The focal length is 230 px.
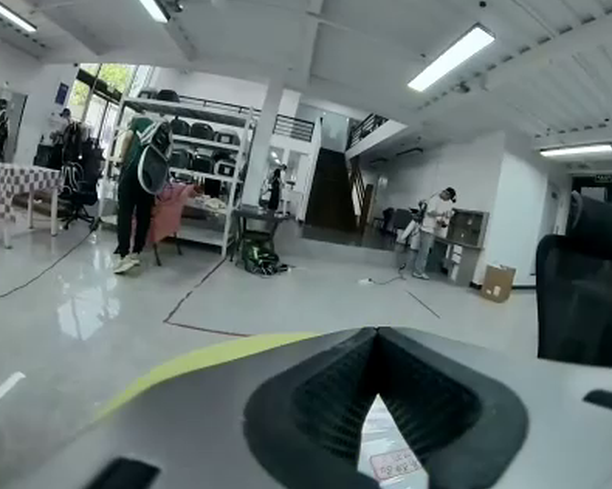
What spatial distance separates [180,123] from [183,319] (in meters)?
2.59

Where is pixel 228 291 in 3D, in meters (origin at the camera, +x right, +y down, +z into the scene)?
(-0.723, 0.439, 2.228)

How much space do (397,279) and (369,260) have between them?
69.2 cm

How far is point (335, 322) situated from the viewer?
1958mm

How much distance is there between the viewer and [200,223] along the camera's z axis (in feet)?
12.26

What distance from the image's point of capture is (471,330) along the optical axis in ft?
6.13

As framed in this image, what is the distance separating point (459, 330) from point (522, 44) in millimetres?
2868

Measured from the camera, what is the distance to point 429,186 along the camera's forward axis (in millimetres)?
4381

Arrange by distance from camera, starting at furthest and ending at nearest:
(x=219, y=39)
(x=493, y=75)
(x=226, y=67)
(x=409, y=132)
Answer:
(x=409, y=132), (x=226, y=67), (x=219, y=39), (x=493, y=75)

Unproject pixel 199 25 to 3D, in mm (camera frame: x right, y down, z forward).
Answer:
(-1559, -2649, 2231)

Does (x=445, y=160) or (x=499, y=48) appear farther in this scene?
(x=445, y=160)

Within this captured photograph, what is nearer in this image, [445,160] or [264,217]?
[264,217]

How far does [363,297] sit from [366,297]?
0.122 ft

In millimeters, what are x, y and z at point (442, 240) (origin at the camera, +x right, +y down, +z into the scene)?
(2300, -23, 3526)

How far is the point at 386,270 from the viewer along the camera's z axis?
365.1 cm

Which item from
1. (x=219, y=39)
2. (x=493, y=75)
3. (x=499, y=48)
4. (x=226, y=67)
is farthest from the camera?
(x=226, y=67)

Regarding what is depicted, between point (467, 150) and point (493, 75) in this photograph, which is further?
point (467, 150)

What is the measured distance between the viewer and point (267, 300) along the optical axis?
2.18 metres

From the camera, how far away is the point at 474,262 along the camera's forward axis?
3.03 metres

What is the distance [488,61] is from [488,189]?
6.890 feet

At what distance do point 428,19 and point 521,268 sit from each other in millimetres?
4175

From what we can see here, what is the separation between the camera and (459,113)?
275.3 centimetres

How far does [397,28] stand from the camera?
1600mm
